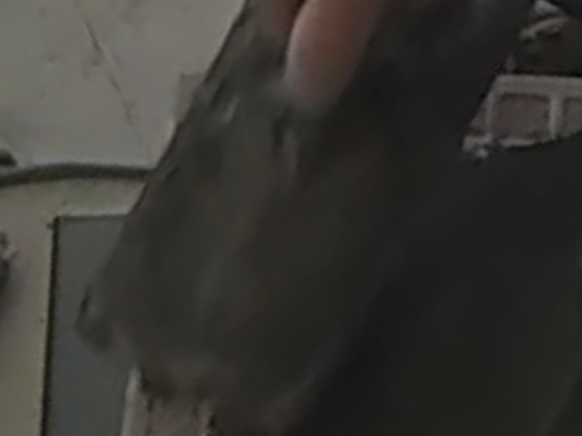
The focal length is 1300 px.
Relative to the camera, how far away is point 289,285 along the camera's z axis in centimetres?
51.7

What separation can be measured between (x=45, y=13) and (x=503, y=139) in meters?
0.364

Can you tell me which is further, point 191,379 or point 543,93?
point 543,93

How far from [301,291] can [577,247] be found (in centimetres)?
11.9

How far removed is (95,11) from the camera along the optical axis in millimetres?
818

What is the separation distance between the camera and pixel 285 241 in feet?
1.701

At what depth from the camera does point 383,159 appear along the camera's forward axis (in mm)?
522

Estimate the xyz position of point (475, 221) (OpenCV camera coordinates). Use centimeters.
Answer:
(7.8, 0.1, 54.9)

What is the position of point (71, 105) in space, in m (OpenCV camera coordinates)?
(-0.134, -0.069, 0.799)

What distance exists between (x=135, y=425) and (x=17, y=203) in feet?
0.875

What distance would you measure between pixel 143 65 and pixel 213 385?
0.334 metres

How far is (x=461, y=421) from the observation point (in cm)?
52.8

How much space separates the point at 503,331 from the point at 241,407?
0.364ft

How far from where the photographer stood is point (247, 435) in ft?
1.678

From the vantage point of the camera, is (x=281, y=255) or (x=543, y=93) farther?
(x=543, y=93)

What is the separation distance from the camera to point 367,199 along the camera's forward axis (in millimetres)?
522

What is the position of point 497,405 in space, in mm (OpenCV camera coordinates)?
(83, 75, 530)

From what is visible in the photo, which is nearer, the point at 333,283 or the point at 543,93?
the point at 333,283

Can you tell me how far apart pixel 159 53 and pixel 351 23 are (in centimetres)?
37.4

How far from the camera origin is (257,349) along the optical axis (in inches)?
20.23

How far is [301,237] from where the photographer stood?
1.703 feet
